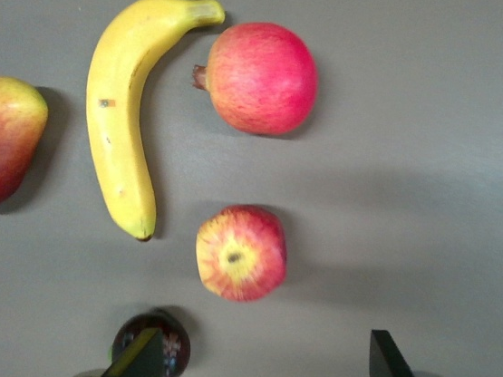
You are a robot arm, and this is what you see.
Q: For a vector drawn from the banana at (149, 26) to the apple at (242, 256) in image coordinates, does its horizontal component point left or right?
A: right
Q: Which edge should a side-to-side scan start from, right or left, if the banana at (149, 26) is meant to come after the apple at (242, 256)?
A: right
